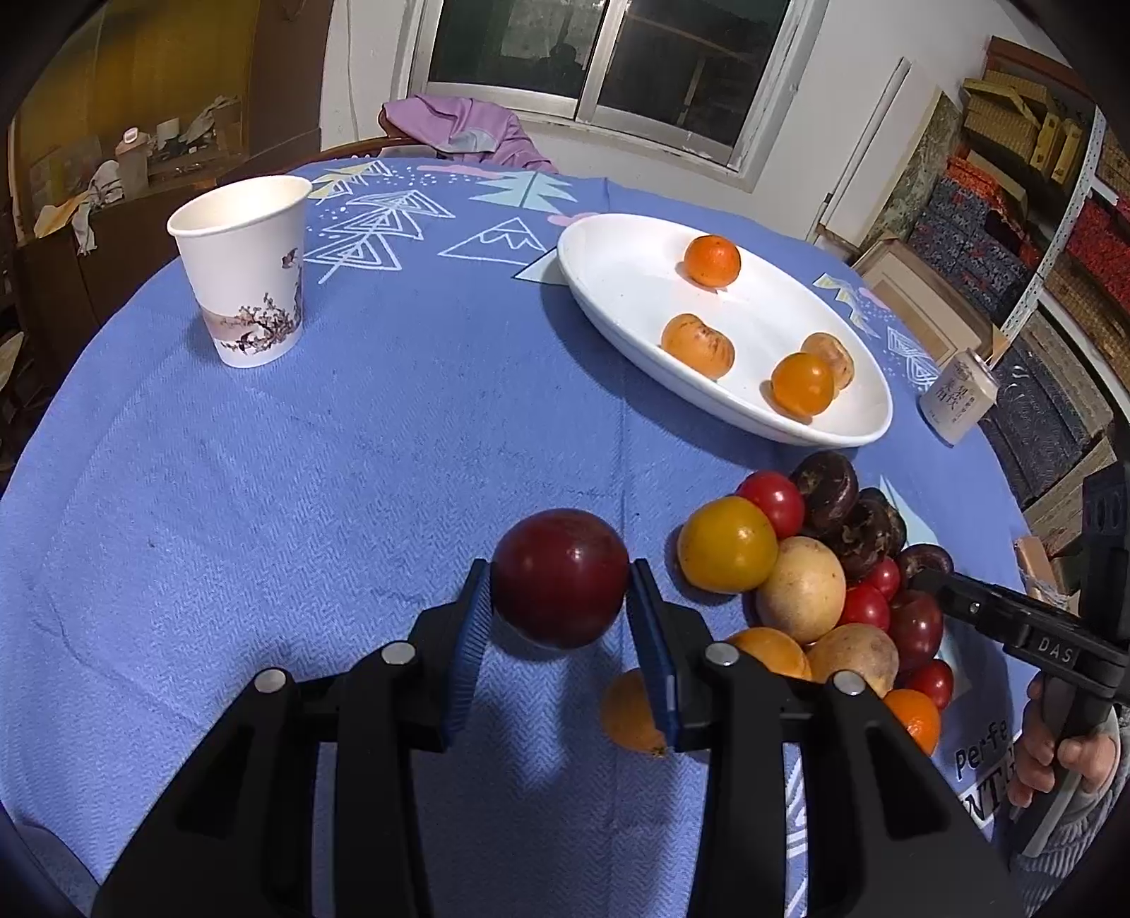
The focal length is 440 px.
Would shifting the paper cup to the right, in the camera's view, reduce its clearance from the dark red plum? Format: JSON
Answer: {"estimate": "yes"}
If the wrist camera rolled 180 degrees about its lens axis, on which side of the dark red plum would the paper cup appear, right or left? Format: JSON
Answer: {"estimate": "right"}
